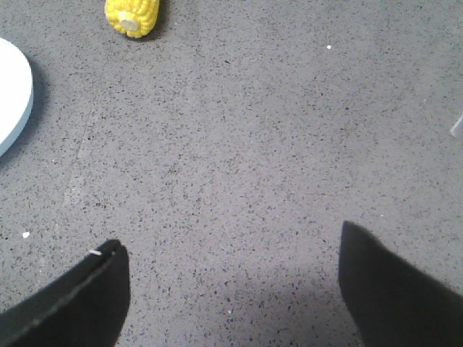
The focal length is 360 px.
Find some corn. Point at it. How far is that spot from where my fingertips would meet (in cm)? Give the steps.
Where the fingertips would meet: at (238, 262), depth ~ 11.7 cm
Corn: at (132, 17), depth ~ 35.1 cm
Forward = object depth - fingertip depth = 35.1 - 11.7 = 23.4 cm
Right of the fingertips ~ -9.7 cm
Down from the fingertips ~ -17.6 cm
Distance = sqrt(forward**2 + right**2 + down**2) = sqrt(23.4**2 + (-9.7)**2 + (-17.6)**2) = 30.8 cm
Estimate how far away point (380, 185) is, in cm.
29.2
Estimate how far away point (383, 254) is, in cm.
9.6
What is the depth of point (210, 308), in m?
0.246
